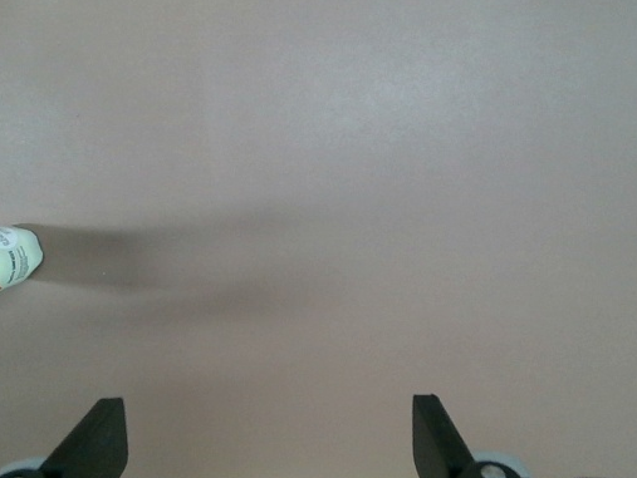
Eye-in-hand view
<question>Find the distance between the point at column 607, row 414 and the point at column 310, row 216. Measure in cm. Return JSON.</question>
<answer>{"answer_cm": 48.5}</answer>
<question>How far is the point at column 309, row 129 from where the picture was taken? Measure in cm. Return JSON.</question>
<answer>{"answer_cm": 59.1}</answer>
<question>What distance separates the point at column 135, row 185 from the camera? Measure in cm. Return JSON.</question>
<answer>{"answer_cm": 60.0}</answer>
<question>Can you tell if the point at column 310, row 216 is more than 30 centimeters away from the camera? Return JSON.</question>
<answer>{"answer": true}</answer>
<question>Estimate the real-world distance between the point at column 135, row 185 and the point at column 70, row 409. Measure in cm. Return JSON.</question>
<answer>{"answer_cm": 32.7}</answer>
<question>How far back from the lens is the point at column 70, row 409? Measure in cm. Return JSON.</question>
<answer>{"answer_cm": 65.7}</answer>
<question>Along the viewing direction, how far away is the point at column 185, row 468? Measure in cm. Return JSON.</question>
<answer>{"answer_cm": 67.7}</answer>
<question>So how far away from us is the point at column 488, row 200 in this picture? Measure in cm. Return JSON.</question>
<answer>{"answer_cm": 61.1}</answer>
